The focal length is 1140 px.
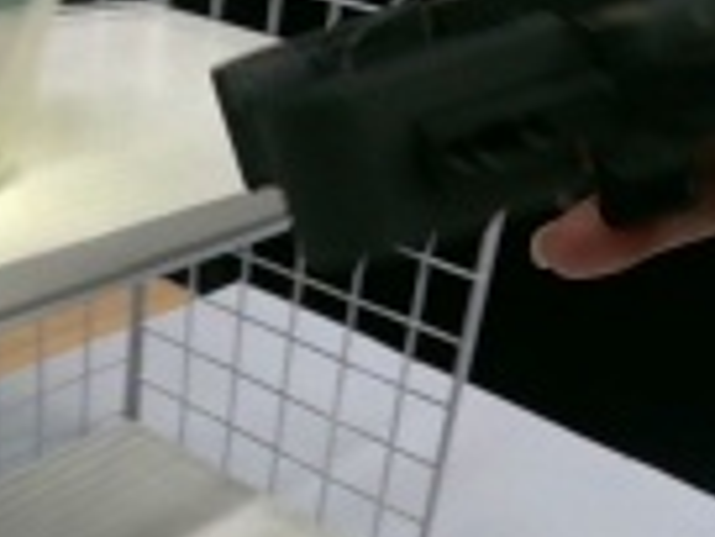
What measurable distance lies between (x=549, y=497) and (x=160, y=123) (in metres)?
0.30

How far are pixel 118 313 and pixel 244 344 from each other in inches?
2.74

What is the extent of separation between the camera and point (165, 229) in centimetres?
23.5

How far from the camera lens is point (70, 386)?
527 millimetres

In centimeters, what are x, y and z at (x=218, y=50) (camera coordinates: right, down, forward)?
(-4.6, -7.1, 37.7)

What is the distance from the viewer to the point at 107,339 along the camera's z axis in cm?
57.8

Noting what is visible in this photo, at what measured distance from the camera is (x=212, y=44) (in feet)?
1.25

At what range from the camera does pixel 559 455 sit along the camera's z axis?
556 millimetres

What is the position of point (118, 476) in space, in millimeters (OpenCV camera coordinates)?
(-98, 85, 455)

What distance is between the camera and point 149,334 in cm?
59.5

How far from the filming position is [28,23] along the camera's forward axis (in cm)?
22.2

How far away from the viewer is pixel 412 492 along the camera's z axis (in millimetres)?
506

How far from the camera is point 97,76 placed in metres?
0.33

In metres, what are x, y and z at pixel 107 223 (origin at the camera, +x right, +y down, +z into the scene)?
(-0.050, -0.009, 0.224)
